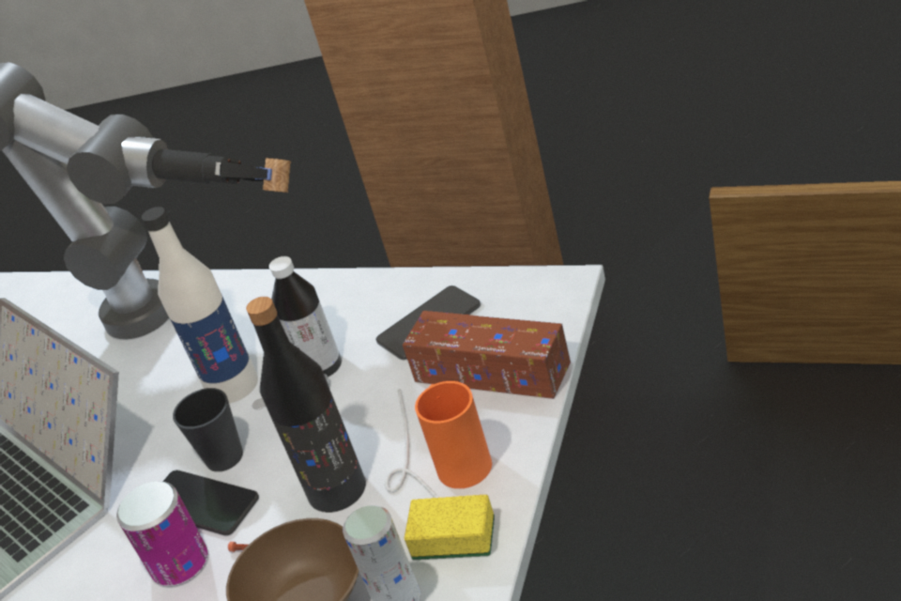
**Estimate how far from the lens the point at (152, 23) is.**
450 cm, roughly.

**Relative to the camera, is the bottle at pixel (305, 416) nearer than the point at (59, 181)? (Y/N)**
Y

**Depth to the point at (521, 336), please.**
Approximately 152 cm.

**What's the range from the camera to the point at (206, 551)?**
The point at (206, 551) sits about 144 cm away.

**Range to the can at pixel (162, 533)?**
Estimated at 137 cm.

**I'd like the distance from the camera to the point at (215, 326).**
About 159 cm from the camera.

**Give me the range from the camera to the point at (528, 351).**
It's about 150 cm away.

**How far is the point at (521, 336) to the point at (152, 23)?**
Roughly 339 cm in a straight line.

